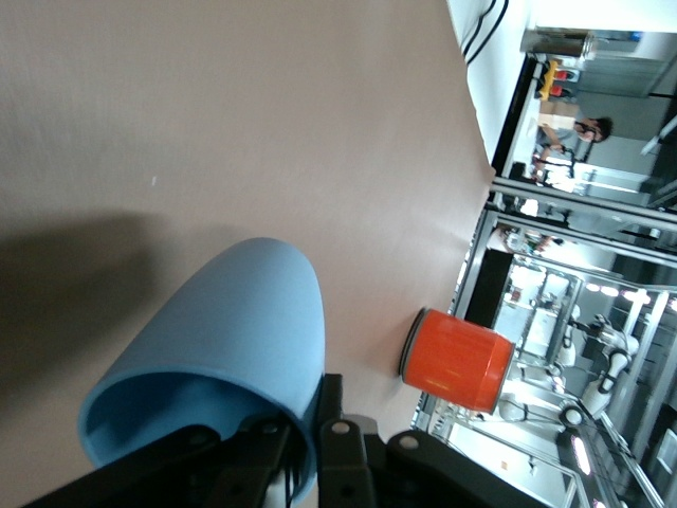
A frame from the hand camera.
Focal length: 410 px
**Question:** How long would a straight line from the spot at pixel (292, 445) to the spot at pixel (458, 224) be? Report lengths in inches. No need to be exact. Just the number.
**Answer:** 38

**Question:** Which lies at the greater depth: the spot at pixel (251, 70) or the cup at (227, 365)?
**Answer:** spot at pixel (251, 70)

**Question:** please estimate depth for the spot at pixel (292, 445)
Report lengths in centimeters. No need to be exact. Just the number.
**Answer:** 13

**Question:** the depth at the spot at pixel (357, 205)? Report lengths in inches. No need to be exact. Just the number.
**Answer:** 17

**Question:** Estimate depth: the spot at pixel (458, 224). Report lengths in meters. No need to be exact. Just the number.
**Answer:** 1.02

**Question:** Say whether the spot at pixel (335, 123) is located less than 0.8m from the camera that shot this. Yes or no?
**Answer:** Yes.

